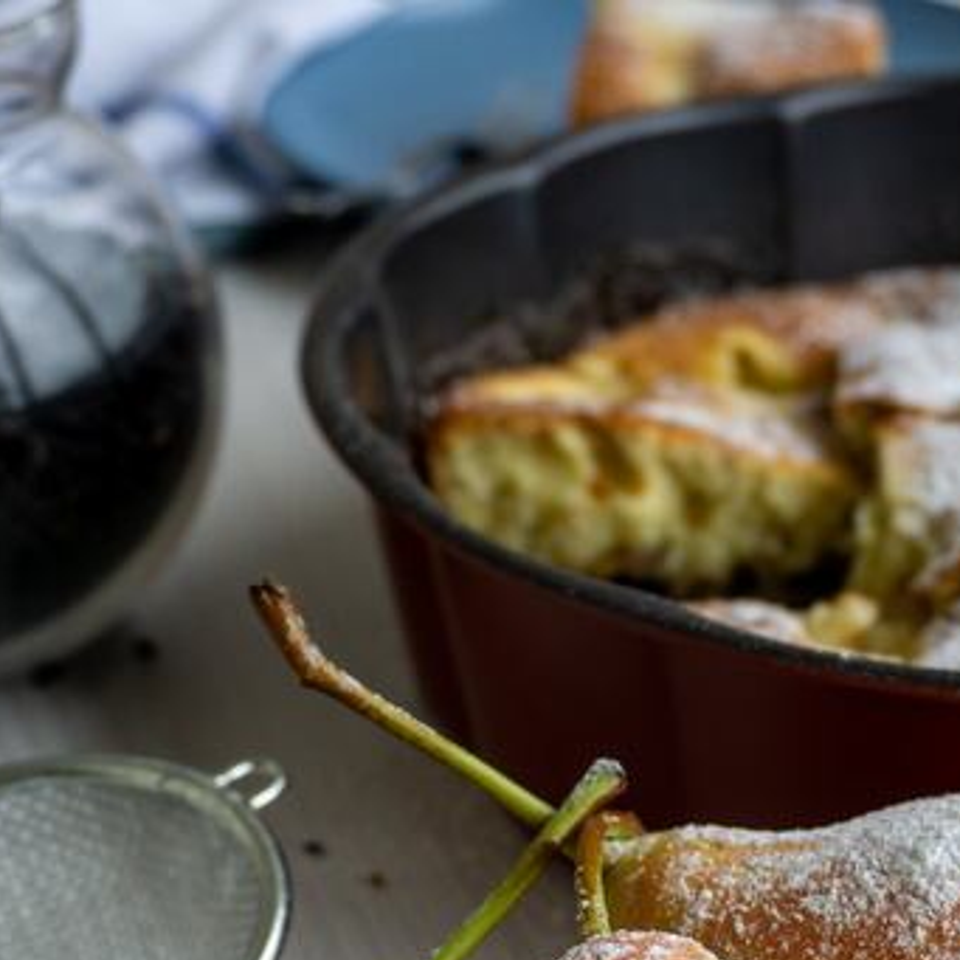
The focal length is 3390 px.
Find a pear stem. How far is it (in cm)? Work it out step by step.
Position in the image: (384, 708)
Edge pixels: (254, 606), (544, 823)
Size in pixels = √((544 - 254)² + (823 - 606)²) = 362 px
Actual size ≈ 3.9 cm
Depth = focal length · actual size / size in pixels = 3390 · 3.9 / 362 = 36.5 cm
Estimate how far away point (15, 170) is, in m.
0.468
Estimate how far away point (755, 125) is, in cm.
53.8
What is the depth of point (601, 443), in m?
0.484
